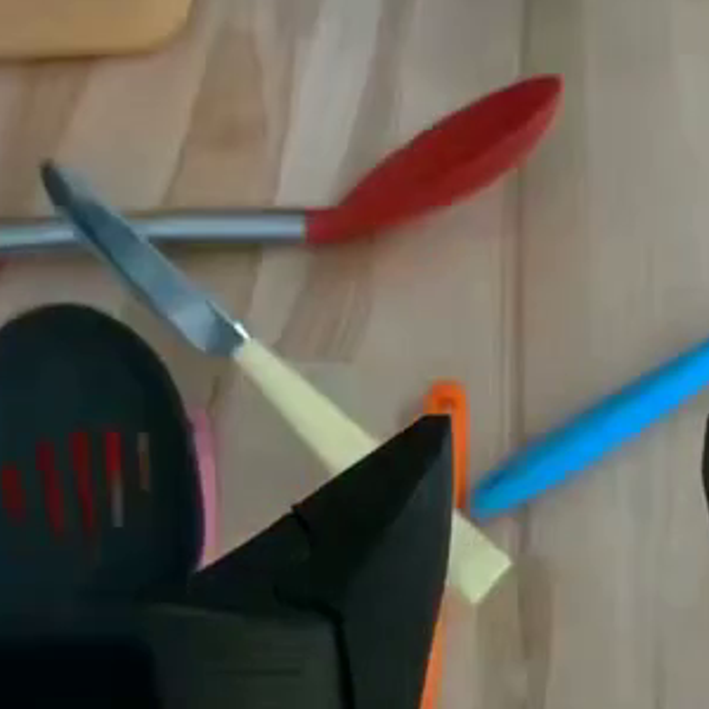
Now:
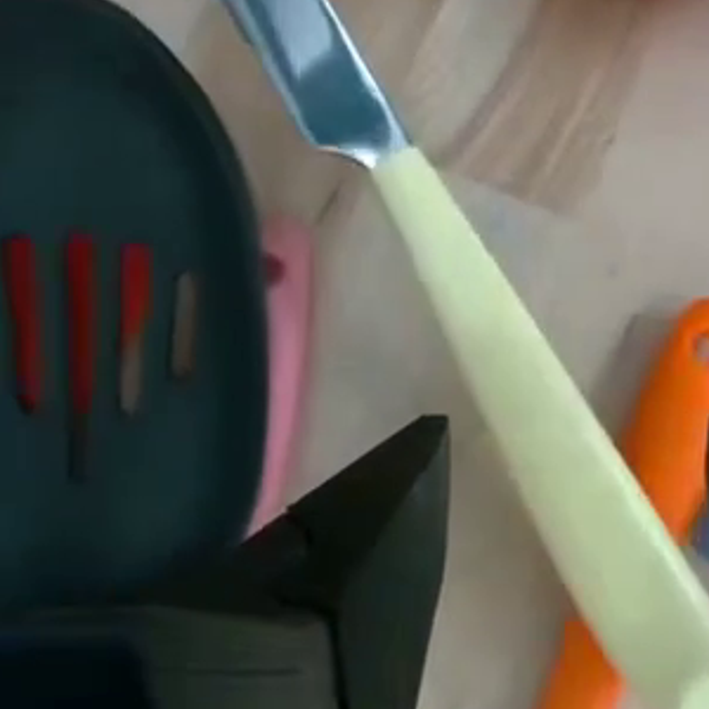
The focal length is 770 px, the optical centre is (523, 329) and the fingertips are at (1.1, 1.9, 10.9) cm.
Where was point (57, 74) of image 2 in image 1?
[66, 345]
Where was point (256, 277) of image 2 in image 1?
[182, 432]
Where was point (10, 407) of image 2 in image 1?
[50, 538]
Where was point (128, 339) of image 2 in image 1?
[113, 483]
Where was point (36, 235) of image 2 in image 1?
[55, 438]
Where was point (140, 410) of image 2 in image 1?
[124, 524]
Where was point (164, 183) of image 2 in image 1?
[125, 389]
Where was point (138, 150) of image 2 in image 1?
[109, 375]
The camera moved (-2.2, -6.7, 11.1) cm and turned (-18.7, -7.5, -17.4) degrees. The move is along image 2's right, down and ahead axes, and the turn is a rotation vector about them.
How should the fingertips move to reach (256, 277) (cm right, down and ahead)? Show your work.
Match in image 1: (182, 432)
Lens distortion: small
Without the rotation = (182, 432) rotated by (18.7, 7.5, 17.4) degrees = (311, 92)
Parallax in y = 92 - 277 = -185 px
Pixels from centre = 92 - 329 = -237 px
Depth = (focal length × move down - pixels from centre × move ahead) / parallax = (770 × (-6.7) - (-237) × 11.1) / (-185) = (-5159 - (-2630.7)) / (-185) = -2528.3 / (-185) = 13.7 cm
Right of the camera = (x - centre x) × depth / focal length = (256 - 523) × 13.7 / 770 = -4.8 cm
Down from the camera = (y - centre y) × depth / focal length = (277 - 329) × 13.7 / 770 = -0.9 cm
Offset = (right, down, depth) - fingertips = (-4.8, -0.9, 13.7) - (1.1, 1.9, 10.9) = (-5.9, -2.8, 2.8) cm
Between the fingers? no
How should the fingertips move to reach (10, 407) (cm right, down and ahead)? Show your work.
Match in image 1: (50, 538)
Lens distortion: small
Without the rotation = (50, 538) rotated by (18.7, 7.5, 17.4) degrees = (180, 155)
Parallax in y = 155 - 407 = -252 px
Pixels from centre = 155 - 329 = -174 px
Depth = (focal length × move down - pixels from centre × move ahead) / parallax = (770 × (-6.7) - (-174) × 11.1) / (-252) = (-5159 - (-1931.4)) / (-252) = -3227.6 / (-252) = 12.8 cm
Right of the camera = (x - centre x) × depth / focal length = (10 - 523) × 12.8 / 770 = -8.5 cm
Down from the camera = (y - centre y) × depth / focal length = (407 - 329) × 12.8 / 770 = 1.3 cm
Offset = (right, down, depth) - fingertips = (-8.5, 1.3, 12.8) - (1.1, 1.9, 10.9) = (-9.6, -0.6, 1.9) cm
Between the fingers? no
